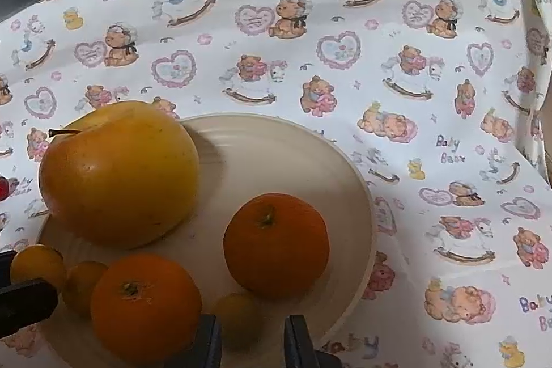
Input: For a person facing the camera, which one is on their right, the small orange at (x=276, y=240) or the large yellow-orange fruit at (x=122, y=181)?
Output: the large yellow-orange fruit
Input: Suppose the large yellow-orange fruit at (x=122, y=181) gets carried past the small orange at (x=276, y=240) to its far side. Would it go left or right across the image?
Output: right
